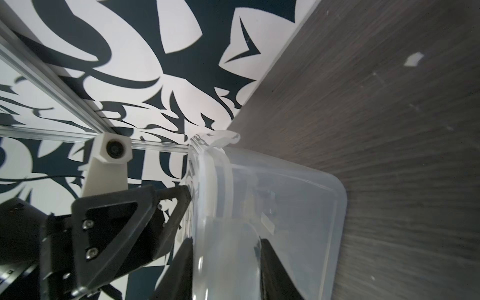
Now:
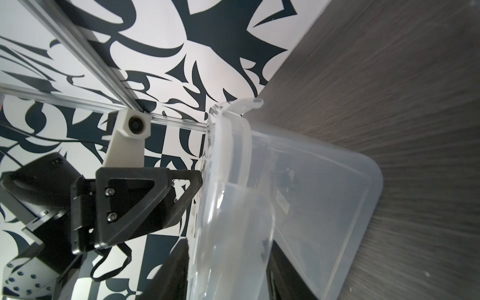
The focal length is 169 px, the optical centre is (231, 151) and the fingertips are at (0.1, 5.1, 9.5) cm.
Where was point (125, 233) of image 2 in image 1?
[109, 270]
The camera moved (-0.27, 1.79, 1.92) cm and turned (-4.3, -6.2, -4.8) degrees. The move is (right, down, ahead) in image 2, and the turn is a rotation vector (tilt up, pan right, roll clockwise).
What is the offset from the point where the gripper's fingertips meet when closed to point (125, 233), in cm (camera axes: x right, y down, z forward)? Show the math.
In image 1: (109, 270)
Lens distortion: small, but non-square pixels can throw off triangulation
Estimated depth ≈ 14.0 cm
Right of the camera ≈ -8.8 cm
Down from the camera ≈ 6.4 cm
From the fingertips = (right, down, depth) - fingertips = (-8.8, 6.4, 14.0) - (0.1, 5.1, 9.5) = (-8.9, 1.3, 4.5) cm
If I closed now, would that point be between the fingertips? no
